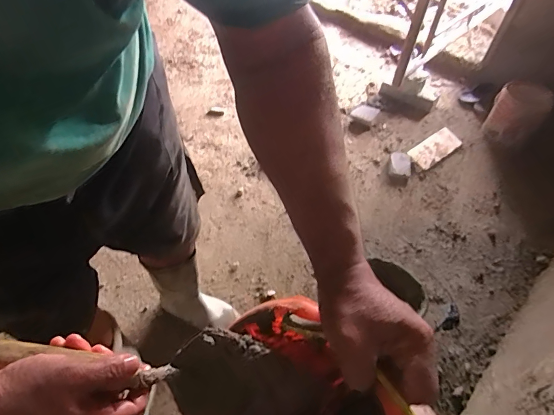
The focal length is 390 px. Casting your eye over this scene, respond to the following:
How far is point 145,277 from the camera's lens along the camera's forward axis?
1.16 meters

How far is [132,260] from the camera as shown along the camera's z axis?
1194 mm

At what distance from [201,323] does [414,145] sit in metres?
1.12

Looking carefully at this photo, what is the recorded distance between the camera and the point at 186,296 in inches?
39.30

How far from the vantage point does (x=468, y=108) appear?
5.896 ft

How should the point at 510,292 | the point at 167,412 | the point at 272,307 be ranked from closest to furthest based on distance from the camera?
the point at 272,307, the point at 167,412, the point at 510,292

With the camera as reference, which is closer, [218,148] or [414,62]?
[218,148]

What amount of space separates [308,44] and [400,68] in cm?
154.7

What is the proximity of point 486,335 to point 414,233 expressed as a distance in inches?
14.75

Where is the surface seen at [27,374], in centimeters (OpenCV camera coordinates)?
(-18.4, 12.4, 27.3)

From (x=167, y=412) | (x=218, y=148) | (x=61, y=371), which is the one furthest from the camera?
(x=218, y=148)

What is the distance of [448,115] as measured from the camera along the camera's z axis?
1783 millimetres

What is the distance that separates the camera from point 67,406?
0.898ft

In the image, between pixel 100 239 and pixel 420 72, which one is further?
pixel 420 72

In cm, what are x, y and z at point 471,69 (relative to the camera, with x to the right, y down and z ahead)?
(89.9, -64.4, 188.5)

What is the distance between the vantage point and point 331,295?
32.8cm

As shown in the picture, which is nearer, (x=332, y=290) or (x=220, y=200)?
(x=332, y=290)

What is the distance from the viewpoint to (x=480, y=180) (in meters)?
1.54

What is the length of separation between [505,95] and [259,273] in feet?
4.01

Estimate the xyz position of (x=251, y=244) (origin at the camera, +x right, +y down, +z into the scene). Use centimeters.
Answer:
(-8.6, 12.1, 128.3)

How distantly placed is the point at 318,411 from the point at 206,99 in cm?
152.4

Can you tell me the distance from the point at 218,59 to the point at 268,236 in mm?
1126

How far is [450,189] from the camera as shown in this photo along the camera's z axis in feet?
4.94
